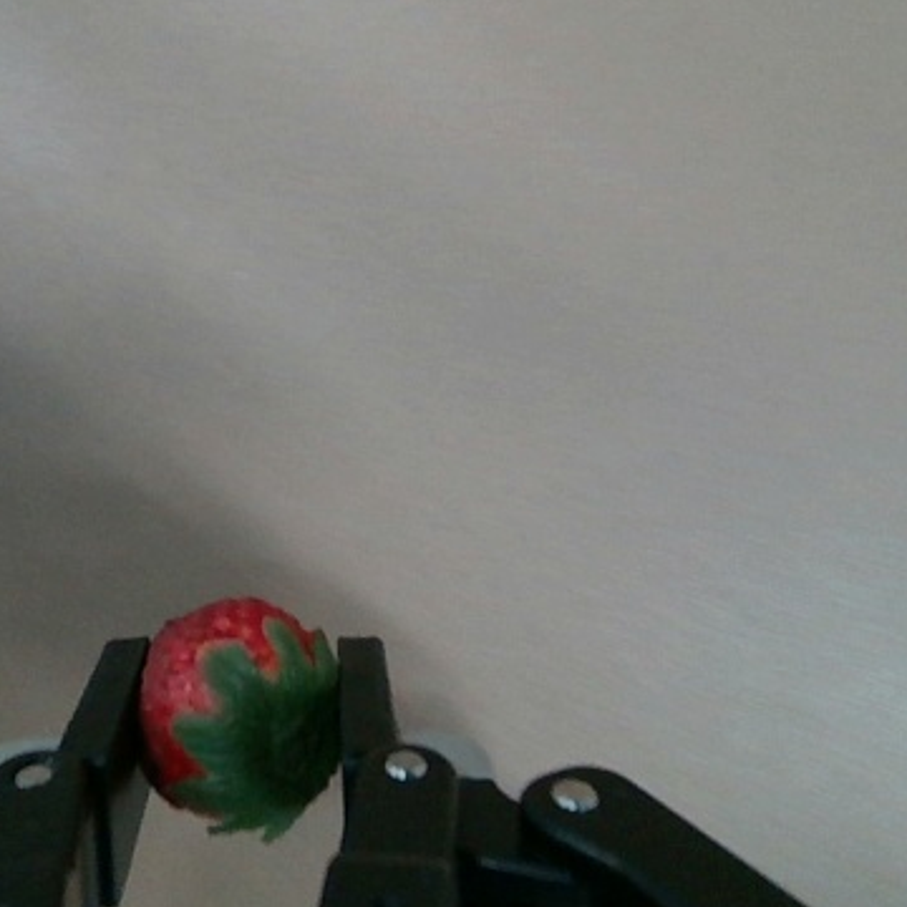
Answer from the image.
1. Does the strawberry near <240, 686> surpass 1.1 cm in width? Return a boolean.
true
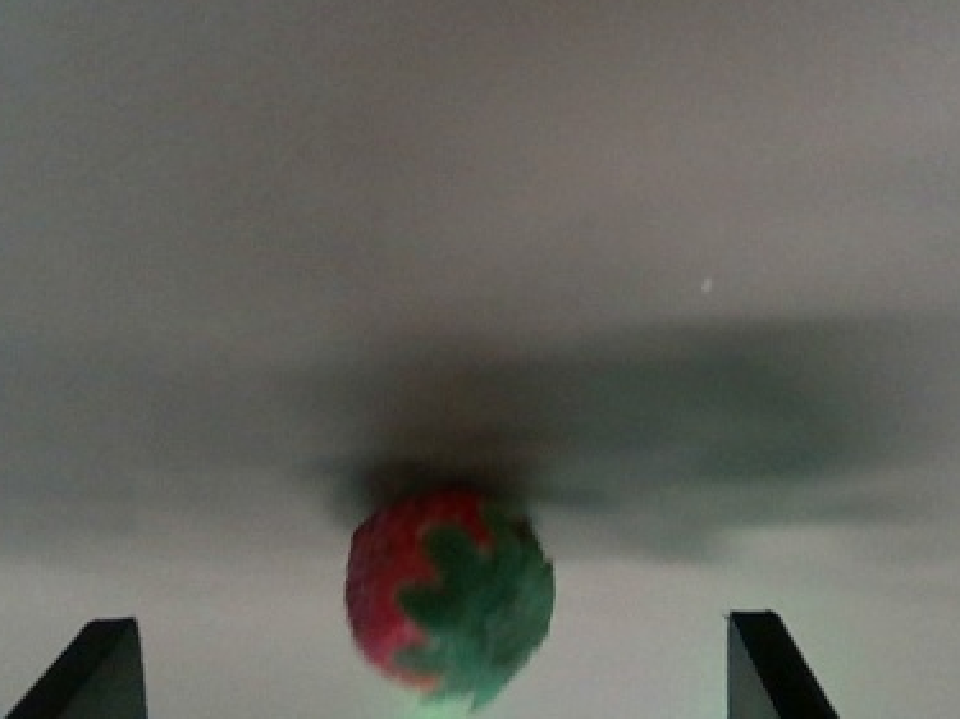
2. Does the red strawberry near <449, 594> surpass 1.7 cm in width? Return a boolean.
true
